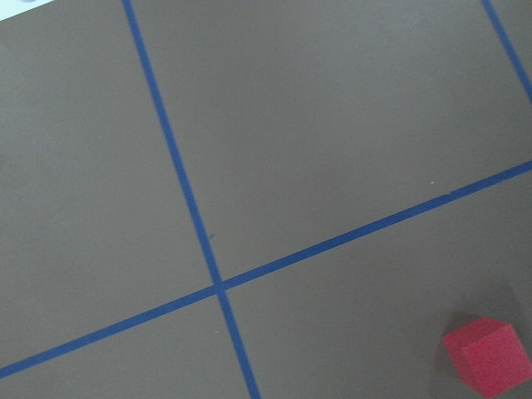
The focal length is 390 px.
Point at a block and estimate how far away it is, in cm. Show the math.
Position in the image: (486, 351)
Edges: (458, 371), (520, 340)
Size in pixels = √((520 − 458)² + (371 − 340)²) = 69 px
Real size ≈ 6.8 cm
Distance from the camera = focal length × real size / size in pixels = 390 × 6.8 / 69 = 38.4 cm
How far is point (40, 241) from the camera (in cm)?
43.4
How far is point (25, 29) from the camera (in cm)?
47.1
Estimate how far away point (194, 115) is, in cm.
44.8
